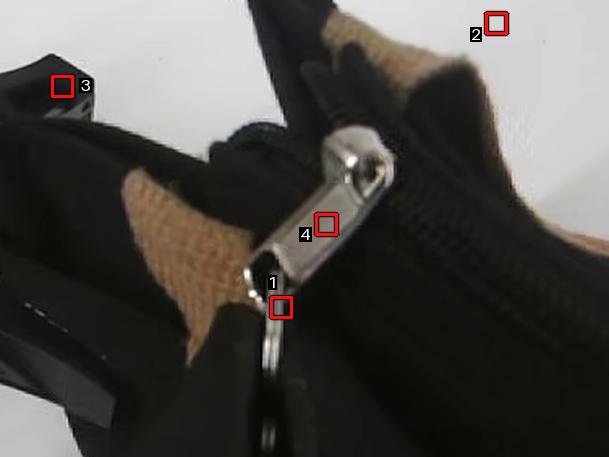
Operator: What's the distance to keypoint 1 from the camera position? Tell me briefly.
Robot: Keypoint 1 lies at roughly 10.5 cm from the camera.
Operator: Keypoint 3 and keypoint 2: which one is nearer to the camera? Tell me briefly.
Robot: Of keypoint 3 and keypoint 2, nearest the camera position is keypoint 3.
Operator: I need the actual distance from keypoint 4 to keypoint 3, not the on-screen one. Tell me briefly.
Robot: The segment joining keypoint 4 and keypoint 3 has a length of 17.5 cm.
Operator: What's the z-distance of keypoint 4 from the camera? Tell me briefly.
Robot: The camera sees keypoint 4 at a depth of 10.4 cm.
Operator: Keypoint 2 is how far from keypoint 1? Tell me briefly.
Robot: Measured in 3D, the distance from keypoint 1 to keypoint 2 is 32.9 cm.
